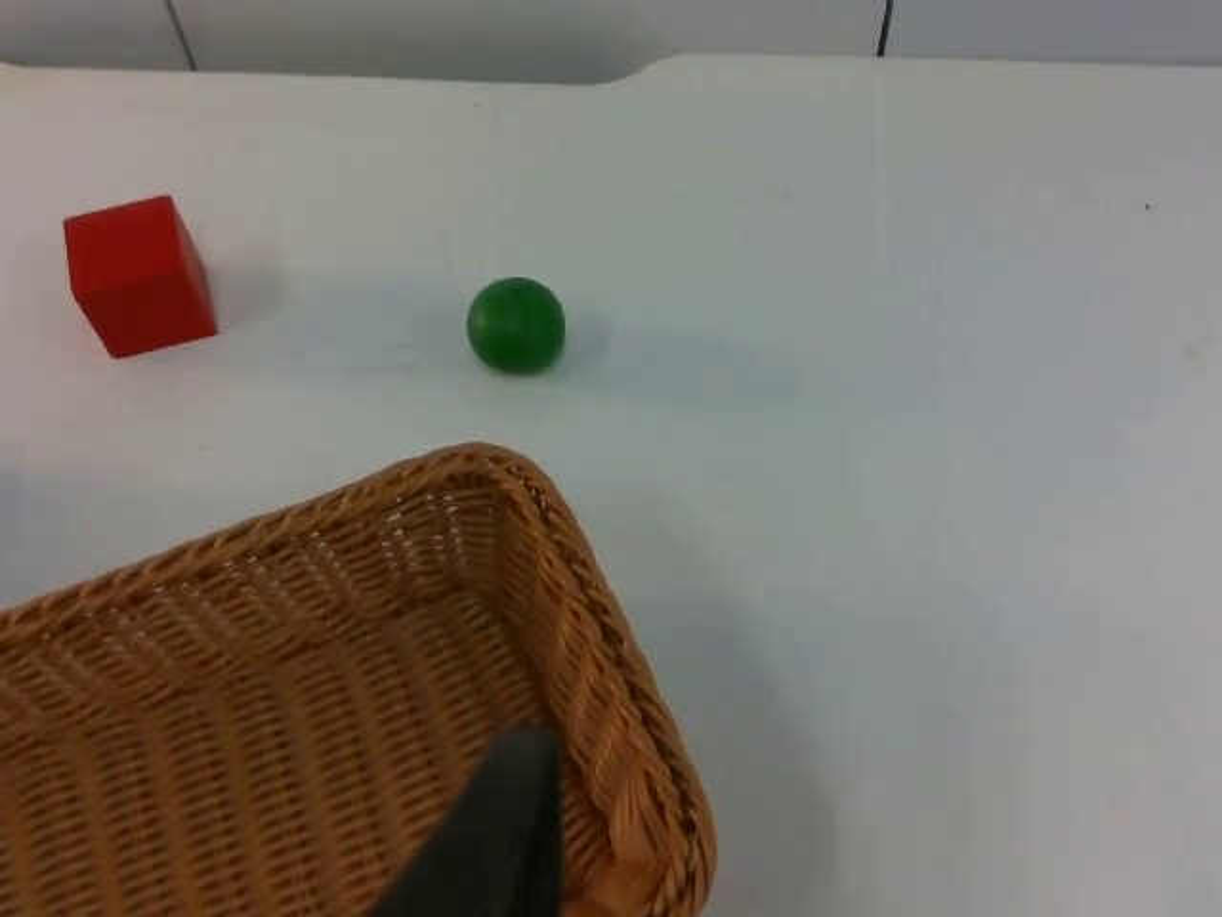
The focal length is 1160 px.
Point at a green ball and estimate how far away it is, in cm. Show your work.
Pixel: (518, 321)
Edge pixels: (466, 326), (566, 326)
Apparent span = 566 - 466 = 100 px
Real span ~ 4.5 cm
Distance = focal length * real span / apparent span = 1160 * 4.5 / 100 = 52.2 cm
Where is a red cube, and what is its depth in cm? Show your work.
Pixel: (140, 274)
Edge pixels: (119, 207), (155, 349)
Apparent span = sqrt((155 - 119)**2 + (349 - 207)**2) = 146 px
Real span ~ 6.6 cm
Distance = focal length * real span / apparent span = 1160 * 6.6 / 146 = 52.4 cm
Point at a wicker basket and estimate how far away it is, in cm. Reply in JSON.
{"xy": [575, 554], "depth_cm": 41.7}
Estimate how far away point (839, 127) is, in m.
0.63
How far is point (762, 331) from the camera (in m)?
0.56
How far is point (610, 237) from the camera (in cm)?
59.2
